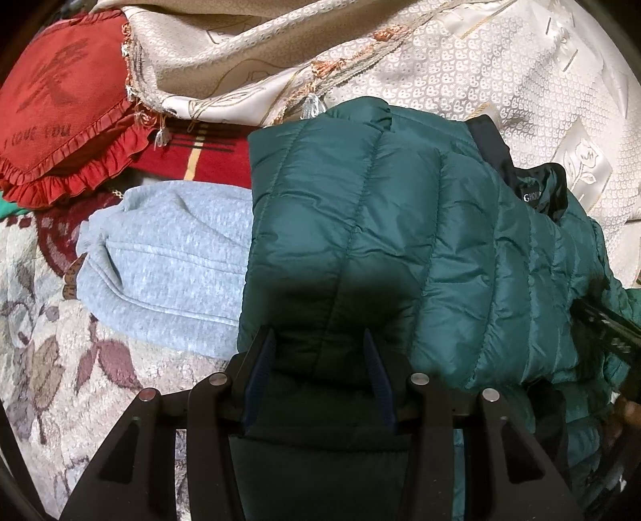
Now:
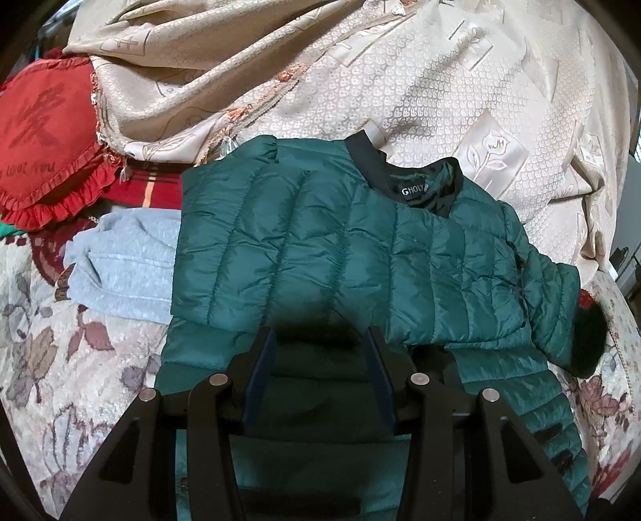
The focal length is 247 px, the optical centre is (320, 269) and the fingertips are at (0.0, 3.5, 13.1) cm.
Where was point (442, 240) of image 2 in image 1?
[562, 256]
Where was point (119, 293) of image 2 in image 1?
[149, 305]
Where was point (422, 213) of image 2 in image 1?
[547, 221]
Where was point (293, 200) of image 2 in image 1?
[437, 190]
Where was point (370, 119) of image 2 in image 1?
[488, 104]
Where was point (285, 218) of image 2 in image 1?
[431, 215]
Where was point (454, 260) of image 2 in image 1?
[566, 278]
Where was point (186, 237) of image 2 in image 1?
[269, 229]
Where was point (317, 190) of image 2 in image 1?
[464, 178]
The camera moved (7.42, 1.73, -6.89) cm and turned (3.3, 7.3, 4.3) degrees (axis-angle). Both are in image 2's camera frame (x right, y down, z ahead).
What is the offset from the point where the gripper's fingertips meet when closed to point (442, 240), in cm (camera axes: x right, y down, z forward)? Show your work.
Match in image 1: (562, 256)
Lens distortion: too large to triangulate
Depth ≈ 24.2 cm
Right of the camera ≈ 13.2 cm
Down from the camera ≈ -3.1 cm
From the fingertips = (right, down, depth) - fingertips = (13.2, -3.1, 24.2) - (0.0, 3.5, 13.1) = (13.2, -6.6, 11.1) cm
Between the fingers? no
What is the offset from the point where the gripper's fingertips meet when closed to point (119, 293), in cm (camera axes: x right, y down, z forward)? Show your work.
Match in image 1: (149, 305)
Lens distortion: noticeable, but triangulation still works here
With the camera's turn undone = (149, 305) rotated by (-3.3, -7.3, -4.3) degrees = (99, 340)
Shift in y = 340 - 293 = 47 px
Pixels from centre = 340 - 269 = 71 px
Depth = (focal length * move down - pixels from centre * move ahead) / shift = (247 * 1.73 - 71 * (-6.89)) / 47 = (427.31 - (-489.19)) / 47 = 916.5 / 47 = 19.5 cm
Right of the camera ≈ -21.2 cm
Down from the camera ≈ 2.6 cm
From the fingertips = (right, down, depth) - fingertips = (-21.2, 2.6, 19.5) - (0.0, 3.5, 13.1) = (-21.2, -0.9, 6.4) cm
Between the fingers? no
